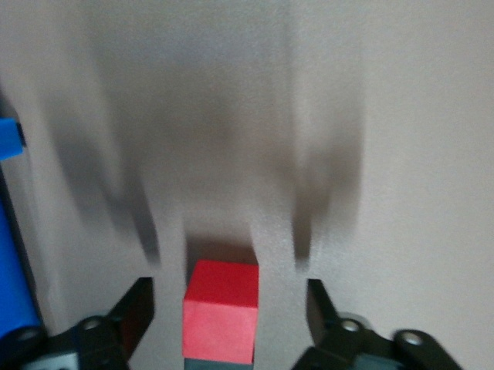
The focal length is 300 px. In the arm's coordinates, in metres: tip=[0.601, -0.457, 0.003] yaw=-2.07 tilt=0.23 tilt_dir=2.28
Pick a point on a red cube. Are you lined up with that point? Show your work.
Red cube: at (221, 296)
Going straight down, the gripper lands at: (230, 301)
Offset right in the picture ≈ 0.000 m
Offset up in the picture ≈ 0.019 m
Picture right, in the arm's axes = (cos(yaw), sin(yaw)) = (cos(-2.07), sin(-2.07)) = (-0.479, -0.878)
Picture up, in the arm's axes = (-sin(yaw), cos(yaw)) = (0.878, -0.479)
Move = offset right × picture right + offset up × picture up = 0.000 × (-0.479, -0.878) + 0.019 × (0.878, -0.479) = (0.017, -0.009) m
New position = tip + move = (0.601, -0.457) + (0.017, -0.009) = (0.618, -0.466) m
Length of the move = √(0.017² + (-0.009)²) = 0.019 m
Lined up (within 0.02 m)? 0.019 < 0.02, so yes
